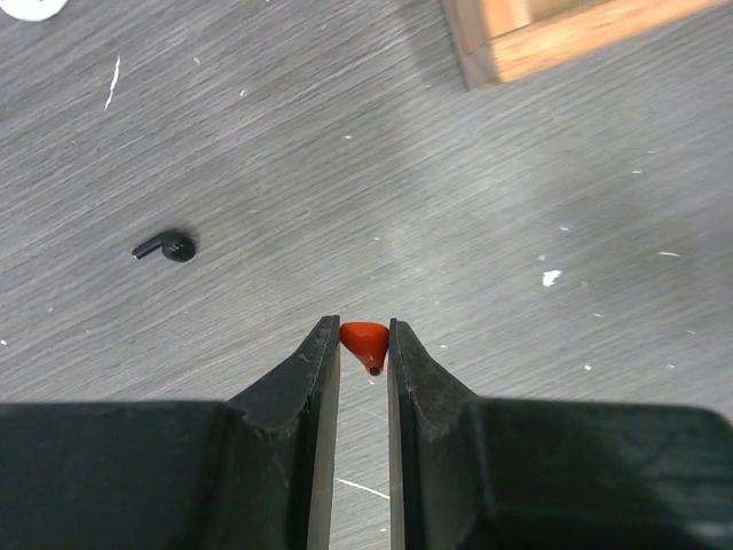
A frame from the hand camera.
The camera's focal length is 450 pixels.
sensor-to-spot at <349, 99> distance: 21 centimetres
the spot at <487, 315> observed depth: 25 centimetres
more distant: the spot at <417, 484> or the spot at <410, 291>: the spot at <410, 291>
